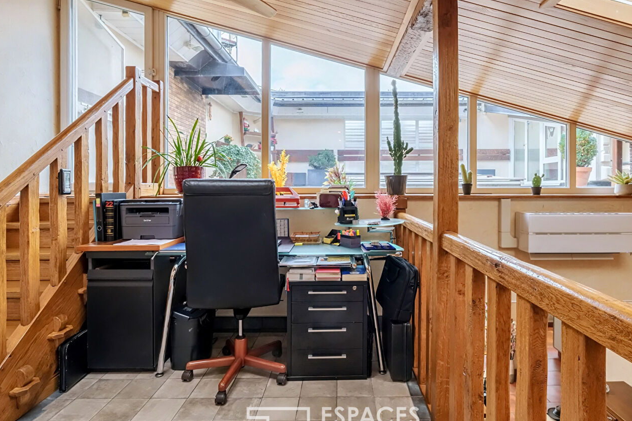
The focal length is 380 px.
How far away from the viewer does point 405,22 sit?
2476mm

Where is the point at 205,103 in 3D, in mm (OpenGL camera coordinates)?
(-1088, 1069, -3868)

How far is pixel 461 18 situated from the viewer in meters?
2.44

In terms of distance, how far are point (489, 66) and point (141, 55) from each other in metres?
3.35

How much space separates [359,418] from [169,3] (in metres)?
3.79

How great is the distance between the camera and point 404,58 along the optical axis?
2.88 meters

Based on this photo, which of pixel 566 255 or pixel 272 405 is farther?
pixel 566 255

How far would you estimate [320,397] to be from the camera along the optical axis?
85.0 inches

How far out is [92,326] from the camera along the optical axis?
2.51m

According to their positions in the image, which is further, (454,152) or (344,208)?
(344,208)

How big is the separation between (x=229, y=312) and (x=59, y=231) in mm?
1403

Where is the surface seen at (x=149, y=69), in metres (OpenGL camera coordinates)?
(-1.61, 1.38, -3.81)

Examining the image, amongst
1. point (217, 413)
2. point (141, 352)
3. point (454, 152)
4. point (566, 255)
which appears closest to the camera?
point (454, 152)

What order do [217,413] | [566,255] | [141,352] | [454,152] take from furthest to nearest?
[566,255] > [141,352] > [217,413] > [454,152]

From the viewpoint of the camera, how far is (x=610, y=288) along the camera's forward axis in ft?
11.5

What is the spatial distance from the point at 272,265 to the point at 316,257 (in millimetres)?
427

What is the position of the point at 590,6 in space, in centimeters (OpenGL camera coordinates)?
(163, 121, -209)

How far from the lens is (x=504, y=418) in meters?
1.17

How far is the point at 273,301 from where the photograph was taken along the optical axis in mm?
2251

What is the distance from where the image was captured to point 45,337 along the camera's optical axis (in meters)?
2.28

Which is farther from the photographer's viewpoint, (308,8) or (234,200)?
(308,8)

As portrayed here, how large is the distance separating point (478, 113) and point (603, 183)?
1499mm

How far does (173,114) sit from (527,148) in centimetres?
363
